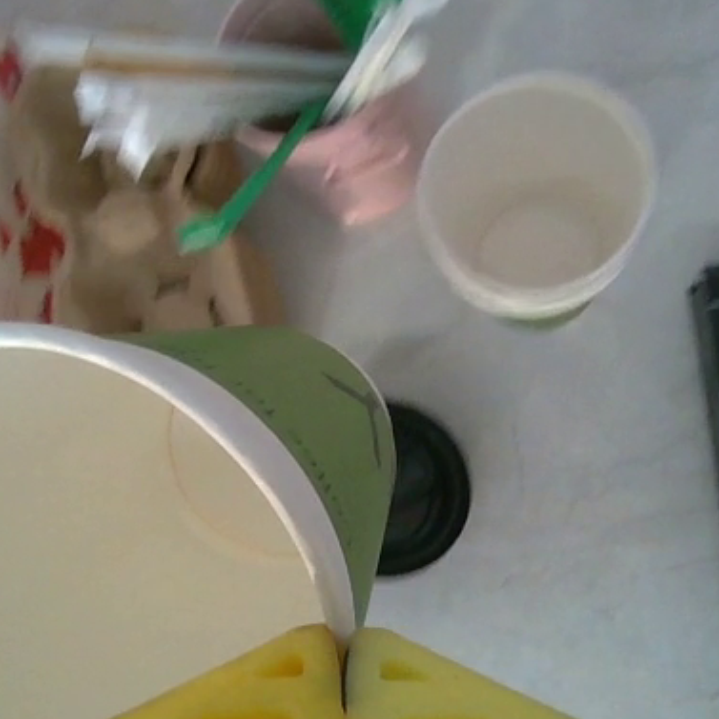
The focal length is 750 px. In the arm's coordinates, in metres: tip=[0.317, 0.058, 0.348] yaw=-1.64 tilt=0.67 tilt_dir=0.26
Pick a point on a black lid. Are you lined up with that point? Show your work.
Black lid: at (430, 504)
Going straight down, the gripper lands at: (492, 550)
Error right in the picture ≈ -0.029 m
Error up in the picture ≈ 0.026 m
Picture right, in the arm's axes = (cos(yaw), sin(yaw)) = (cos(-1.64), sin(-1.64)) = (-0.069, -0.998)
Picture up, in the arm's axes = (-sin(yaw), cos(yaw)) = (0.998, -0.069)
Move = error right · picture right + error up · picture up = -0.029 · (-0.069, -0.998) + 0.026 · (0.998, -0.069) = (0.028, 0.027) m
New position = tip + move = (0.317, 0.058) + (0.028, 0.027) = (0.345, 0.085) m
Length of the move = √(0.028² + 0.027²) = 0.039 m
Lined up (within 0.02 m)? 0.039 ≥ 0.02, so no
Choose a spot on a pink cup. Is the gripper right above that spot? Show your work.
Pink cup: at (359, 164)
Going straight down, the gripper lands at: (492, 550)
Error right in the picture ≈ -0.052 m
Error up in the picture ≈ 0.195 m
Picture right, in the arm's axes = (cos(yaw), sin(yaw)) = (cos(-1.64), sin(-1.64)) = (-0.069, -0.998)
Picture up, in the arm's axes = (-sin(yaw), cos(yaw)) = (0.998, -0.069)
Move = error right · picture right + error up · picture up = -0.052 · (-0.069, -0.998) + 0.195 · (0.998, -0.069) = (0.198, 0.038) m
New position = tip + move = (0.317, 0.058) + (0.198, 0.038) = (0.515, 0.096) m
Length of the move = √(0.198² + 0.038²) = 0.202 m
Lined up (within 0.02 m)? 0.202 ≥ 0.02, so no
